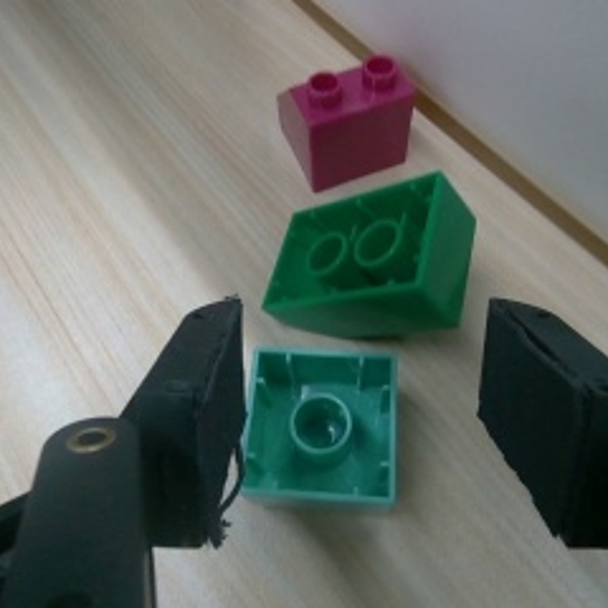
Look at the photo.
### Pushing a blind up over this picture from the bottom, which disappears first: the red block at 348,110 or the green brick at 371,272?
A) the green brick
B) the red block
A

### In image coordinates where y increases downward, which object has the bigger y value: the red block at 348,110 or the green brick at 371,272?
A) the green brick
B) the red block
A

